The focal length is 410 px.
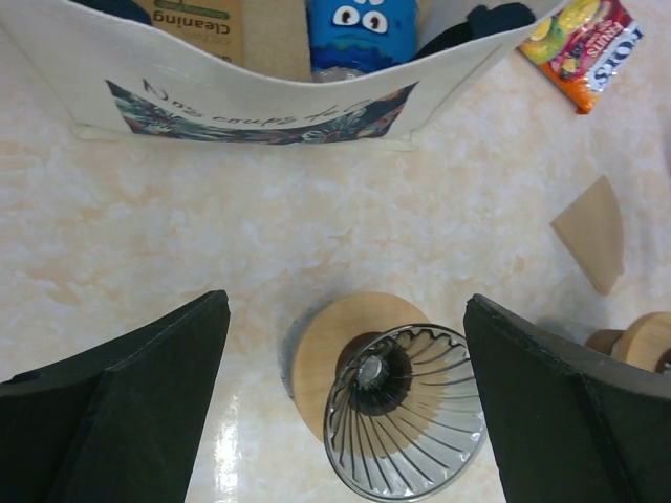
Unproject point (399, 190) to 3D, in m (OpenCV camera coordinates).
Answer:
(0.064, -0.068, 0.447)

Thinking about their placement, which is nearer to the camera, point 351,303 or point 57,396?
point 57,396

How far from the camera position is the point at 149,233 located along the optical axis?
14.59 inches

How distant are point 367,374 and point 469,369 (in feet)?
0.266

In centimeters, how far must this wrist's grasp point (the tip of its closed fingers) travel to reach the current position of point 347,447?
14.0

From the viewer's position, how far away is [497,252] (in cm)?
47.2

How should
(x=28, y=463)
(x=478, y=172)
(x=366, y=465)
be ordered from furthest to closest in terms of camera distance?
(x=478, y=172) → (x=366, y=465) → (x=28, y=463)

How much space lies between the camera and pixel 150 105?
0.833 ft

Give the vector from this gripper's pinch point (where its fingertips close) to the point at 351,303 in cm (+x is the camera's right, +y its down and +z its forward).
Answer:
(0.7, 1.9, 15.5)

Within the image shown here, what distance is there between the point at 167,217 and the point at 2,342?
162mm

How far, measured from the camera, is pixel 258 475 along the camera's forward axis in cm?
36.8

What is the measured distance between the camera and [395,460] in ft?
0.882

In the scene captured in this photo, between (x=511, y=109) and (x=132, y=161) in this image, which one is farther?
(x=511, y=109)

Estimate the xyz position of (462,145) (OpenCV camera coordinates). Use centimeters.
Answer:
(14.3, -12.5, 47.8)

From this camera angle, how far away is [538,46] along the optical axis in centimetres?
49.8

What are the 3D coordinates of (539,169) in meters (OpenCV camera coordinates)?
(0.246, -0.103, 0.505)

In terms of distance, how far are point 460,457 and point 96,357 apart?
0.784ft

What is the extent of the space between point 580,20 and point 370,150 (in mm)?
312

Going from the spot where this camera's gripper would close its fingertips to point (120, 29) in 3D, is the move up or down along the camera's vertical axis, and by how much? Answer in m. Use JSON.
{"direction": "up", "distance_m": 0.107}

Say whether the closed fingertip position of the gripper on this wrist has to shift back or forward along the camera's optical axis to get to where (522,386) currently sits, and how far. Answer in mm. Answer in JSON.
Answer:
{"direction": "back", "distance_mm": 50}

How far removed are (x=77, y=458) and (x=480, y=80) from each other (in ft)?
1.774

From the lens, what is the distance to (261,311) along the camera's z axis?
15.30 inches

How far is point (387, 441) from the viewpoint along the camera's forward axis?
0.924 ft

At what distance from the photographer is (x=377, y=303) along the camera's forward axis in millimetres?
310

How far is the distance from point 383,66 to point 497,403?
0.992 feet

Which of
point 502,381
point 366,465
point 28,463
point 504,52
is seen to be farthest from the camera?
point 504,52

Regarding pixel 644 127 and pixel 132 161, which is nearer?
pixel 132 161
